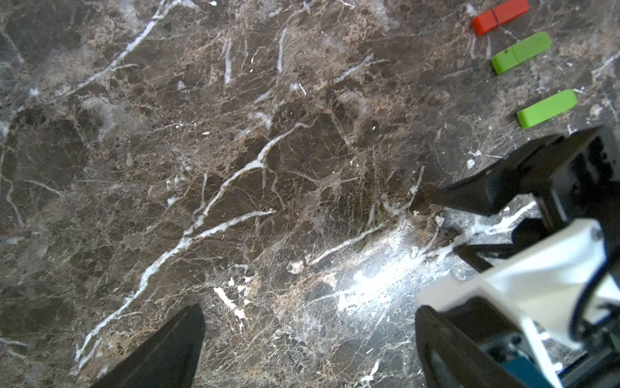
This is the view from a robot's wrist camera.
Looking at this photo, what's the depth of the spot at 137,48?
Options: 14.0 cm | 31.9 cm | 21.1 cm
21.1 cm
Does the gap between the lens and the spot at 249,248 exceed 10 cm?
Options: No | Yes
Yes
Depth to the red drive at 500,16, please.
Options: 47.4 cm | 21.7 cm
21.7 cm
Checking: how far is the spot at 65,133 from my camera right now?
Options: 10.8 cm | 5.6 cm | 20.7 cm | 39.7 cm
20.7 cm
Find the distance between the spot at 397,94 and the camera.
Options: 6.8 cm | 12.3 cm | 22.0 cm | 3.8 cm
22.0 cm
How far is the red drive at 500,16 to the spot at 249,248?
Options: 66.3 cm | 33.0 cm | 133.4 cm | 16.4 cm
33.0 cm
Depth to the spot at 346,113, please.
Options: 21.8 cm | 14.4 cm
21.8 cm
